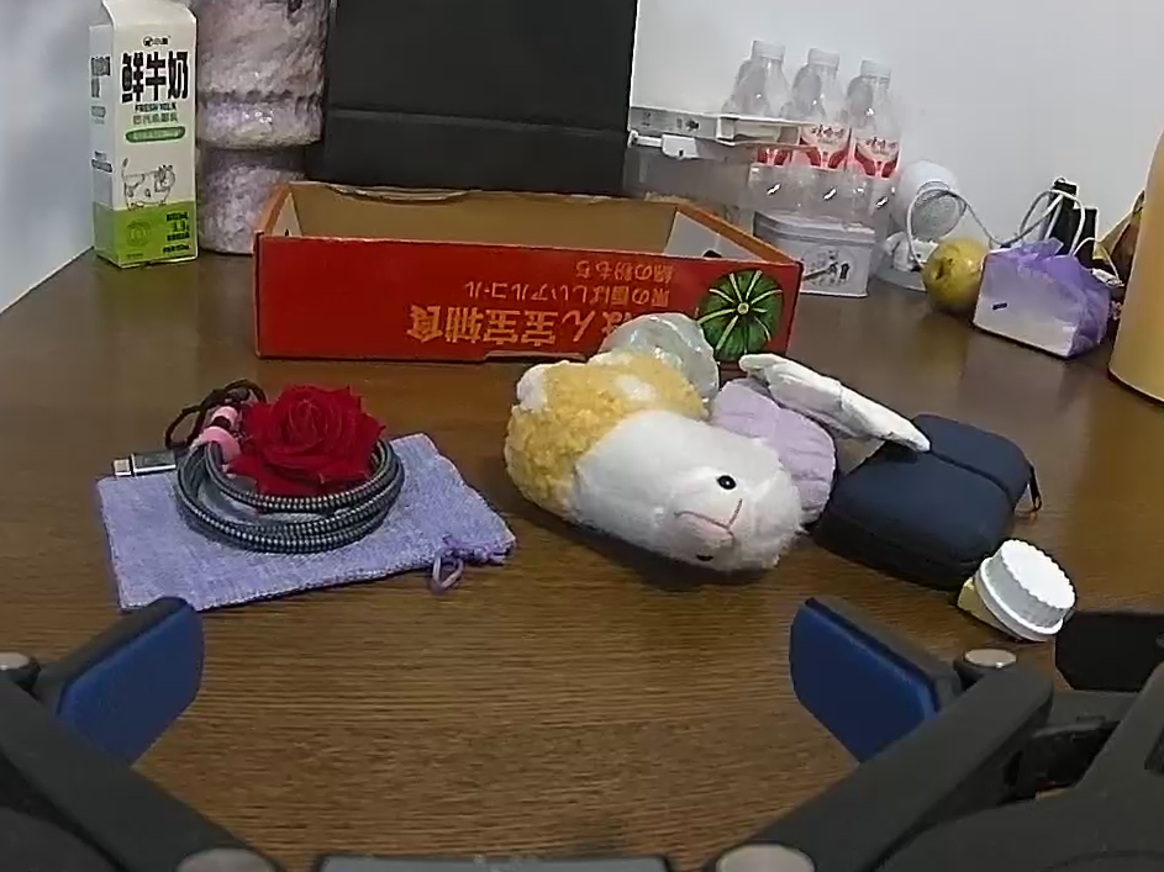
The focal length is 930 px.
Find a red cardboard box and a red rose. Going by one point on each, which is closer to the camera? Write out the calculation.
Red cardboard box: at (457, 276), depth ≈ 50.9 cm
Red rose: at (306, 443), depth ≈ 34.0 cm
Depths: 34.0 < 50.9
Answer: red rose
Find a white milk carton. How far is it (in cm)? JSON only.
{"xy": [142, 42], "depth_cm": 64.6}
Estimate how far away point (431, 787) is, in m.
0.220
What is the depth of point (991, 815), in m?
0.061
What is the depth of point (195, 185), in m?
0.761
